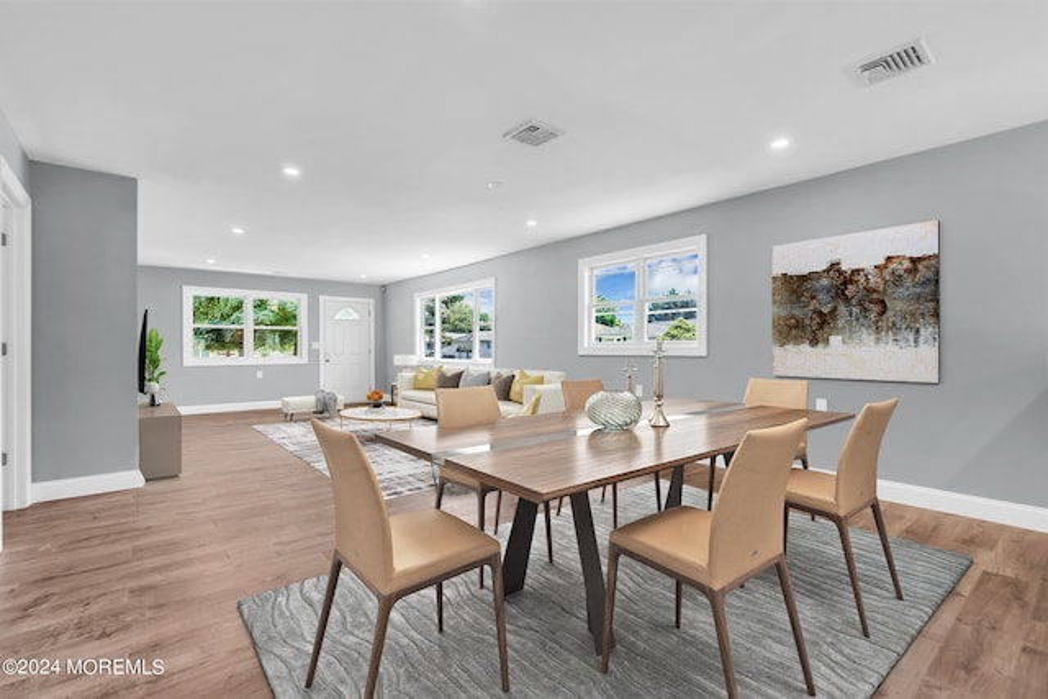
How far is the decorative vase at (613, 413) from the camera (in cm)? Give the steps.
Endpoints: (585, 410), (642, 410)
True span ≈ 25.2 cm
Span in the image = 642 − 585 = 57 px
Focal length ≈ 490 px
Distance = focal length × true span / span in the image = 490 × 25.2 / 57 = 216.6 cm
